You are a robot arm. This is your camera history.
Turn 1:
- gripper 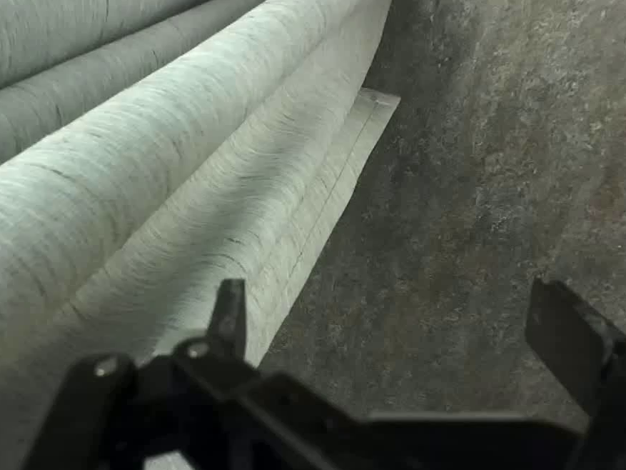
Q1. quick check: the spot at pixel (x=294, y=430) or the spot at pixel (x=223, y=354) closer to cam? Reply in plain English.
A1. Looking at the spot at pixel (x=294, y=430) and the spot at pixel (x=223, y=354), what sits nearer the lens is the spot at pixel (x=294, y=430).

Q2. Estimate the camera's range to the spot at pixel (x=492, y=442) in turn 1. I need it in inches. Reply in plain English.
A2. The estimated depth of the spot at pixel (x=492, y=442) in turn 1 from the camera is 3.6 inches.

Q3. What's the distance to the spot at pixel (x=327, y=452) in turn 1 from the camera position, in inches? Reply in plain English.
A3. The spot at pixel (x=327, y=452) in turn 1 is at a depth of 3.2 inches.

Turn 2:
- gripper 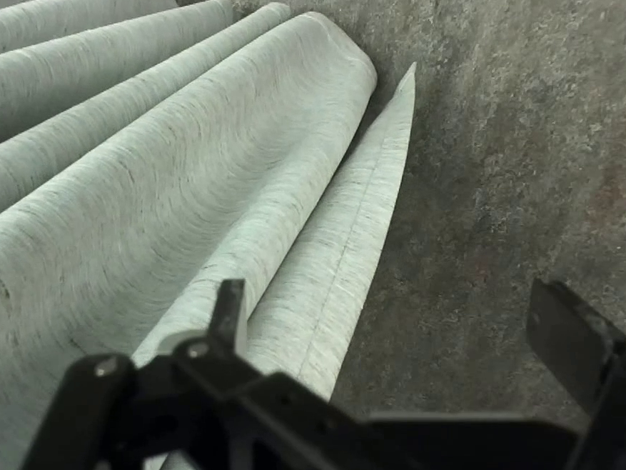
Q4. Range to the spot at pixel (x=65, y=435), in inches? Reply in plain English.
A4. The distance from the camera to the spot at pixel (x=65, y=435) is 3.5 inches.

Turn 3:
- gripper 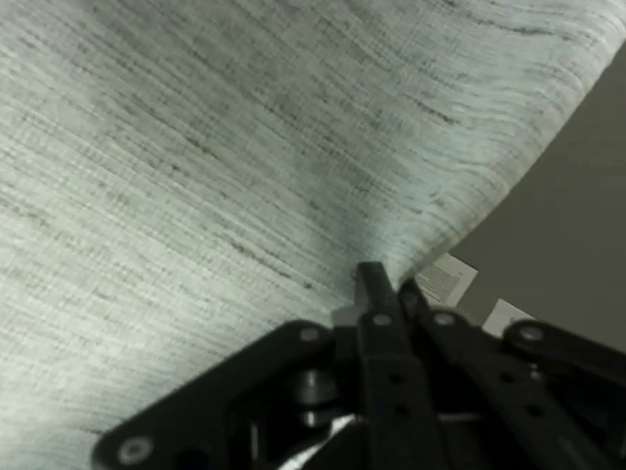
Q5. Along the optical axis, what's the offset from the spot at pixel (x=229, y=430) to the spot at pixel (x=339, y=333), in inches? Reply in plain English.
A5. Subtracting the depth of the spot at pixel (x=229, y=430) from that of the spot at pixel (x=339, y=333) gives 1.4 inches.

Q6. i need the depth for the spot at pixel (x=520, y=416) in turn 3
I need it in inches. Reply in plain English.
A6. The distance between the camera and the spot at pixel (x=520, y=416) in turn 3 comes out to 3.5 inches.

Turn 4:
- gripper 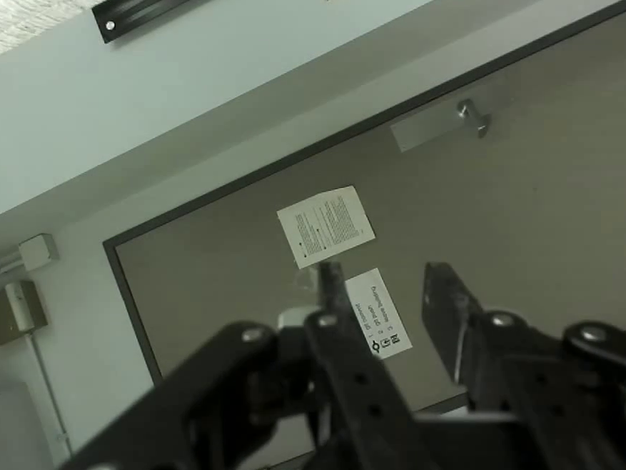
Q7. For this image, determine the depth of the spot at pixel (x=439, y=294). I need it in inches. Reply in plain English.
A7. By my estimate, the spot at pixel (x=439, y=294) is 6.1 inches from the camera.

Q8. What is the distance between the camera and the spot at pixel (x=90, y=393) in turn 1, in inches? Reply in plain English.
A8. The spot at pixel (x=90, y=393) in turn 1 lies at roughly 3.9 inches from the camera.

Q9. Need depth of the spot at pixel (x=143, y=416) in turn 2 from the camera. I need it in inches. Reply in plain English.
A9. The spot at pixel (x=143, y=416) in turn 2 has a depth from the camera of 4.3 inches.

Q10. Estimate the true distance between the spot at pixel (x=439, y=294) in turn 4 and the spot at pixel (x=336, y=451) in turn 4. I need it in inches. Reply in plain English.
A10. Measured in 3D, the distance from the spot at pixel (x=439, y=294) in turn 4 to the spot at pixel (x=336, y=451) in turn 4 is 3.1 inches.

